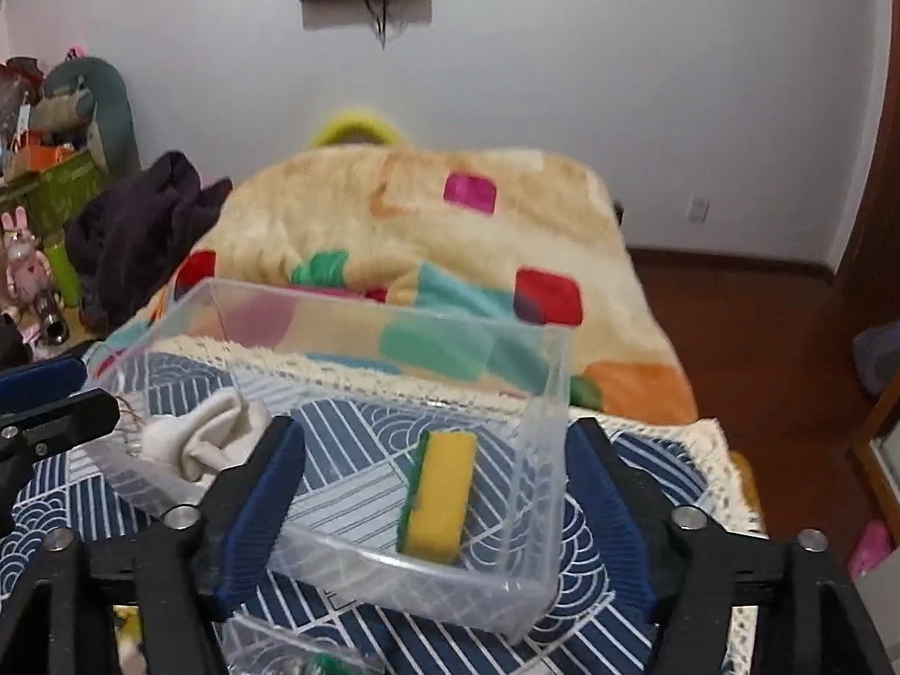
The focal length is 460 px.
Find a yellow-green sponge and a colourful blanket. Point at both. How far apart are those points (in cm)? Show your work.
Yellow-green sponge: at (438, 489), depth: about 21.2 cm
Colourful blanket: at (504, 234), depth: about 65.0 cm
Gap in the image plane: about 22.4 cm
Depth gap = 65.0 - 21.2 = 43.8 cm
Straight-line distance = sqrt(gap in the image plane^2 + depth gap^2) = sqrt(22.4^2 + 43.8^2) = 49.2 cm
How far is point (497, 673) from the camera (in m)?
0.16
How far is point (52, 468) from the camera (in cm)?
23.6
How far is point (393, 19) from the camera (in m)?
1.23
